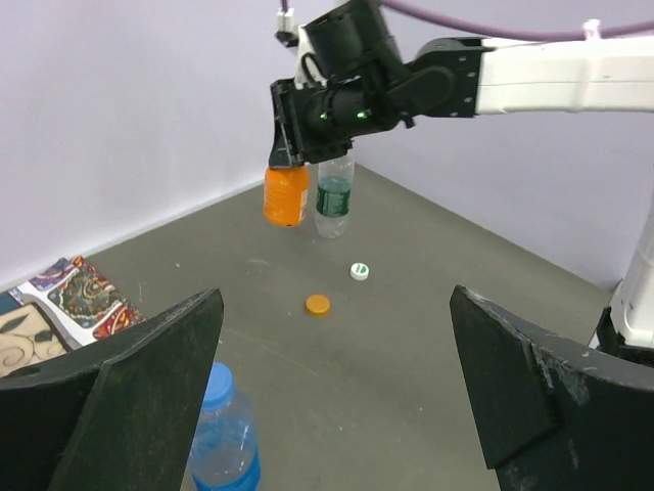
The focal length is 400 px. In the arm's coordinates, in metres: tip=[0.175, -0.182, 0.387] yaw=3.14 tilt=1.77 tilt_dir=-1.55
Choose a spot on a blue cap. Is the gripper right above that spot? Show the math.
Blue cap: pixel (219, 391)
Spot straight below the gripper: below the image
Offset right in the image: about -0.071 m
Offset up in the image: about 0.054 m
Image right, in the arm's axes = (cos(yaw), sin(yaw)) = (cos(3.14), sin(3.14)) = (-1.000, 0.002)
Image up, in the arm's axes = (-sin(yaw), cos(yaw)) = (-0.002, -1.000)
Move = offset right * image right + offset up * image up = -0.071 * (-1.000, 0.002) + 0.054 * (-0.002, -1.000) = (0.071, -0.054) m
Target = tip + move = (0.175, -0.182) + (0.071, -0.054) = (0.246, -0.236) m
Length of the move = sqrt(0.071^2 + (-0.054)^2) = 0.089 m
Lined up (within 0.02 m)? 0.089 >= 0.02, so no
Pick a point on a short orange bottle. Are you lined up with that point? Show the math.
Short orange bottle: pixel (284, 184)
Spot straight below the gripper: below the image
Offset right in the image: about -0.058 m
Offset up in the image: about 0.372 m
Image right, in the arm's axes = (cos(yaw), sin(yaw)) = (cos(3.14), sin(3.14)) = (-1.000, 0.002)
Image up, in the arm's axes = (-sin(yaw), cos(yaw)) = (-0.002, -1.000)
Move = offset right * image right + offset up * image up = -0.058 * (-1.000, 0.002) + 0.372 * (-0.002, -1.000) = (0.057, -0.372) m
Target = tip + move = (0.175, -0.182) + (0.057, -0.372) = (0.232, -0.554) m
Length of the move = sqrt(0.057^2 + (-0.372)^2) = 0.376 m
Lined up (within 0.02 m)? 0.376 >= 0.02, so no
